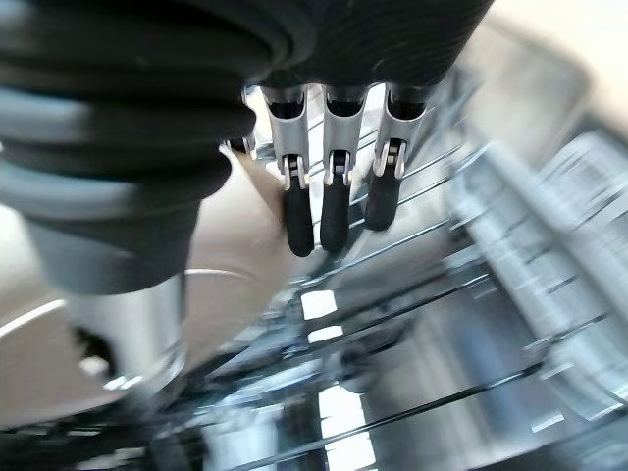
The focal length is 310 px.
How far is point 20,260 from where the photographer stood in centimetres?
9.0

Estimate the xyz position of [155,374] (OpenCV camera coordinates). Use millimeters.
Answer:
(-44, 38, 94)

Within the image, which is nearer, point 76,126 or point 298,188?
point 76,126

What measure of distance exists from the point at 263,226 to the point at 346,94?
0.186 feet

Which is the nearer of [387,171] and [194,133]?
[194,133]

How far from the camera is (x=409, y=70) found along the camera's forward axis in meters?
0.082

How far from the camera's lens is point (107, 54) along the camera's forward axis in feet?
0.144

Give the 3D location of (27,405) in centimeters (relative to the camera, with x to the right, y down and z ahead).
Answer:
(-10.4, 6.0, 11.8)

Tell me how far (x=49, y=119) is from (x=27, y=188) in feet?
0.046

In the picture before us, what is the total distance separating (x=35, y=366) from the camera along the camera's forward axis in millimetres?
110

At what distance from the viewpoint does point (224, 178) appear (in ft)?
0.225

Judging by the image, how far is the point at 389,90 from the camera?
3.98 inches

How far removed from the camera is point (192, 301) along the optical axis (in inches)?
5.13

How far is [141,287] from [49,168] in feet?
0.097

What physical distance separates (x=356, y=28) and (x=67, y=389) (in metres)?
0.153

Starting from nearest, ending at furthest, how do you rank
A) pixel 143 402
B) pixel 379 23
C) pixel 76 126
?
pixel 76 126
pixel 379 23
pixel 143 402

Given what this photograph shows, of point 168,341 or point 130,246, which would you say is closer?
point 130,246

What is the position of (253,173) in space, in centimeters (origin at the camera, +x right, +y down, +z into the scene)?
(-1.8, -3.0, 12.0)

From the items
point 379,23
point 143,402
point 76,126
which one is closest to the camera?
point 76,126

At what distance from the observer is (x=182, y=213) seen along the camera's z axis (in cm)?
6.5

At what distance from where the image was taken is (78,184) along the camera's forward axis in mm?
54

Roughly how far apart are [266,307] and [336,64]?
11.6 centimetres
